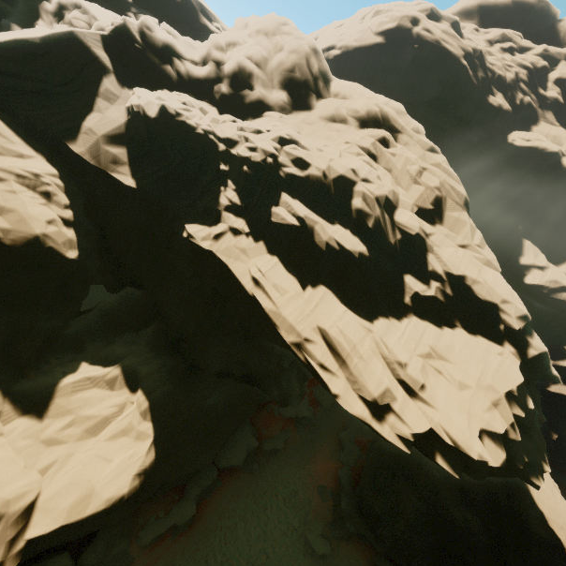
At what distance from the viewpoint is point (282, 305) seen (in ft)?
47.2

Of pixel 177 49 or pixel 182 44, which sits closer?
pixel 177 49

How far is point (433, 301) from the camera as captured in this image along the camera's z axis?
52.8 ft

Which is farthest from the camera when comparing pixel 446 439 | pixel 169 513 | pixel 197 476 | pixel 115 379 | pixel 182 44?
pixel 182 44

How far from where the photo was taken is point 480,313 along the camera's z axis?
1580 centimetres

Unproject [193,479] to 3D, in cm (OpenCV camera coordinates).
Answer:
(-559, 1224, 1861)

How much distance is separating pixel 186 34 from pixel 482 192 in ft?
183

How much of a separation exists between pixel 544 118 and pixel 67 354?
3347 inches

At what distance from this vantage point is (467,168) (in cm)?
5487

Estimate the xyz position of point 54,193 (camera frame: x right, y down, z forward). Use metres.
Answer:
(-12.00, -4.70, 15.75)

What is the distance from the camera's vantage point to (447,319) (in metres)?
16.0

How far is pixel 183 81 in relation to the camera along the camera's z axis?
22491mm

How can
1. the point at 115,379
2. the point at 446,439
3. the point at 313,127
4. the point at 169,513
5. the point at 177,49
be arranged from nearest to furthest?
the point at 446,439, the point at 115,379, the point at 169,513, the point at 313,127, the point at 177,49

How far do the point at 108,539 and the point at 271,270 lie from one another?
15060mm

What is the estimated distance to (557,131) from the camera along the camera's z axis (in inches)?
2291

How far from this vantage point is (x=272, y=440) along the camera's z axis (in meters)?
25.6

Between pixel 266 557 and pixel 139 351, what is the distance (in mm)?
14471

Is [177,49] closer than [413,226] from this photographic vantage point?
No

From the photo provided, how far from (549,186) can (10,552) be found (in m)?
73.7

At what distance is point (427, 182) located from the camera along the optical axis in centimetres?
1865

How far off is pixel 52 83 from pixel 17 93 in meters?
2.10

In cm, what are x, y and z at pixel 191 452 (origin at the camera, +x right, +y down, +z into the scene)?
(-518, 957, 1689)

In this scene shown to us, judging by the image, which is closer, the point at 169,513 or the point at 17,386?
the point at 17,386
